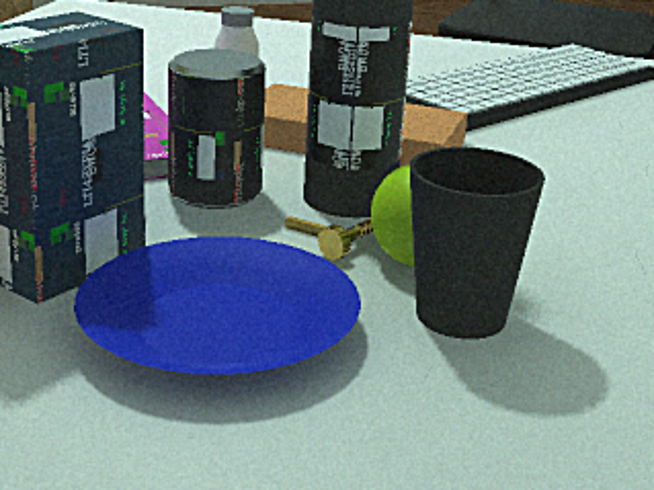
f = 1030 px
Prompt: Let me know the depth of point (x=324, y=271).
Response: The z-distance from the camera to point (x=324, y=271) is 26.4 inches.

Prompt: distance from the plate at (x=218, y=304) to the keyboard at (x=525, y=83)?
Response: A string stretched from the plate at (x=218, y=304) to the keyboard at (x=525, y=83) would measure 22.5 inches.

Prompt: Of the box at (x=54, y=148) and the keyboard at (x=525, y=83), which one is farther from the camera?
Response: In this photo, of the keyboard at (x=525, y=83) and the box at (x=54, y=148), the more distant one is the keyboard.

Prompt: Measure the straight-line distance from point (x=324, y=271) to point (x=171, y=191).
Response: As the crow flies, point (x=324, y=271) to point (x=171, y=191) is 7.6 inches.

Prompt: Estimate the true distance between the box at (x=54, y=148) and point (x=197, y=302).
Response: In the real scene, the box at (x=54, y=148) and point (x=197, y=302) are separated by 5.1 inches, point to point.

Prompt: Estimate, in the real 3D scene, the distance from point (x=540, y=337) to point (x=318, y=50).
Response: Measured point to point, point (x=540, y=337) and point (x=318, y=50) are 10.6 inches apart.

